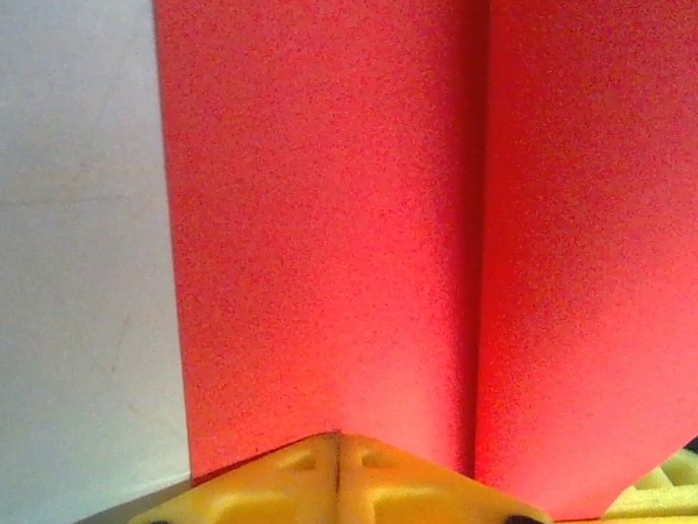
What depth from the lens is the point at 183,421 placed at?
0.070m

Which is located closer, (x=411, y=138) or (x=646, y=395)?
(x=411, y=138)

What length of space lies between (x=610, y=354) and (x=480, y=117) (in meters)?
0.051

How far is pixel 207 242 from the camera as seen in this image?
0.200ft

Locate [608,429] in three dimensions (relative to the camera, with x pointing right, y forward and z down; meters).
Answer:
(0.053, 0.110, 0.034)

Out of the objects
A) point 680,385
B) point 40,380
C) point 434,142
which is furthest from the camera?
point 680,385

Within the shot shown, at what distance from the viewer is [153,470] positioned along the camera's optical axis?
70mm

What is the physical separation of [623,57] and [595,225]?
0.025 m

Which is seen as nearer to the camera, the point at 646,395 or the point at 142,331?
the point at 142,331

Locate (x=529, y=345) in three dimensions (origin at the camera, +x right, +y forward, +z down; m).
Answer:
(0.033, 0.098, 0.015)

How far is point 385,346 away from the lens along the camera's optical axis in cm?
8.7

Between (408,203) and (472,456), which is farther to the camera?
(472,456)

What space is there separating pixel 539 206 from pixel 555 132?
1.2cm

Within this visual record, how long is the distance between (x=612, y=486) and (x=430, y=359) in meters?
0.064

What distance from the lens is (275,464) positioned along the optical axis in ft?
0.258

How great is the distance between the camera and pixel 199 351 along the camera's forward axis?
0.067 metres

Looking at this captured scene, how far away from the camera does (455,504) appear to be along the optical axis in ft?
0.226

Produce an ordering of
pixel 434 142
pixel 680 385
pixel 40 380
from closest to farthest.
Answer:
pixel 40 380, pixel 434 142, pixel 680 385

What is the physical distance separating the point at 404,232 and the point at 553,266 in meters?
0.028

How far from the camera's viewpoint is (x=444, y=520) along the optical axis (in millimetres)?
71

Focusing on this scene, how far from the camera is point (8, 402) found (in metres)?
0.054

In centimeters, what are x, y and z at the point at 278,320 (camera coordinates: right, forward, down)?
(-1.0, 7.2, 0.8)
